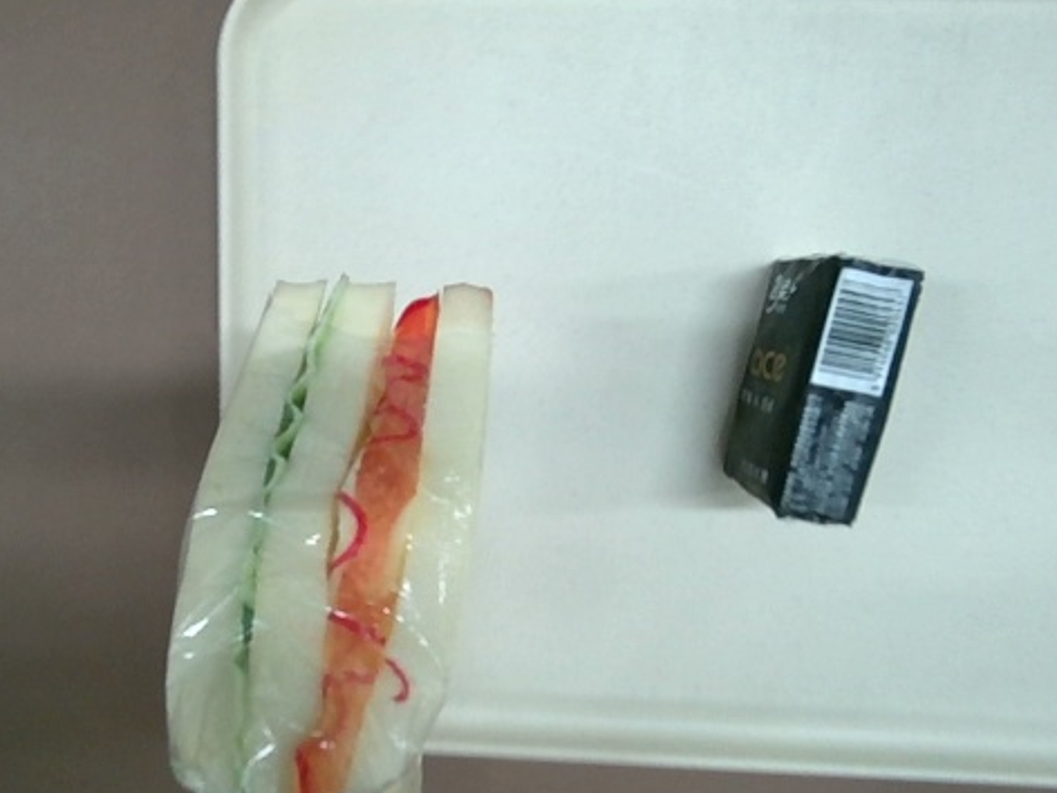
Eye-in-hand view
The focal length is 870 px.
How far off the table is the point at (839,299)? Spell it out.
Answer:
six centimetres
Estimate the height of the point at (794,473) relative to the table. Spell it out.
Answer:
six centimetres
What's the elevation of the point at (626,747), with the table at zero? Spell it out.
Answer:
zero centimetres
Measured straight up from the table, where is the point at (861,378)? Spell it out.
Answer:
six centimetres
